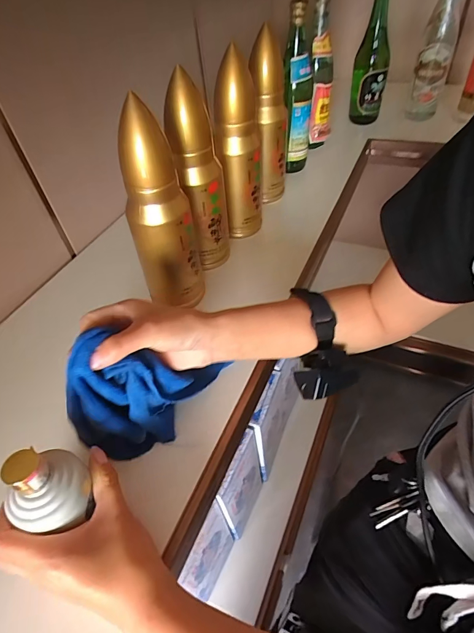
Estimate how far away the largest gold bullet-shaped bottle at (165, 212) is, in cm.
42.1
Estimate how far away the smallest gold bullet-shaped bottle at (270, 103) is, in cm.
58.3
